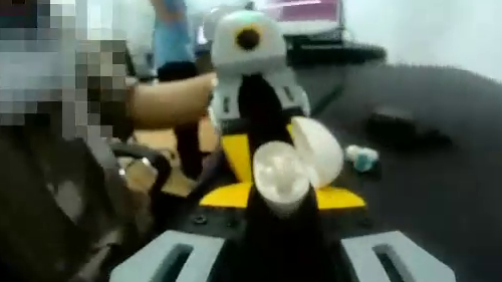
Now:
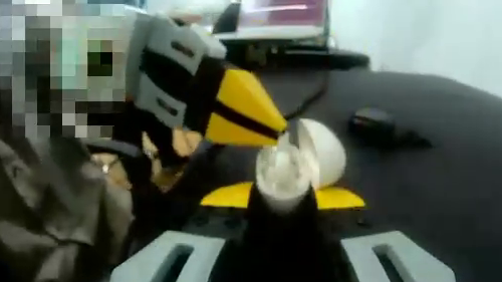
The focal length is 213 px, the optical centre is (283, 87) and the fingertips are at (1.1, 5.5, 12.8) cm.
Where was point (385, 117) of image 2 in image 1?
[404, 114]
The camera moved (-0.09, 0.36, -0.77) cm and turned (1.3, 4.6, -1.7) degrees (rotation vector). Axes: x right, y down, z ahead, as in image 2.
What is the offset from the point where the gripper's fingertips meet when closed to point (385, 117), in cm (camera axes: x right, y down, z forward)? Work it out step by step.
Same point in image 1: (404, 114)
Lens distortion: too large to triangulate
Estimated depth ≈ 22.3 cm
Right of the camera ≈ 11.6 cm
Down from the camera ≈ 3.5 cm
Offset = (right, down, depth) - fingertips = (11.6, 3.5, 22.3) - (1.1, 5.5, 12.8) = (10.5, -2.0, 9.5) cm
Would the fingertips close on that exact spot? no
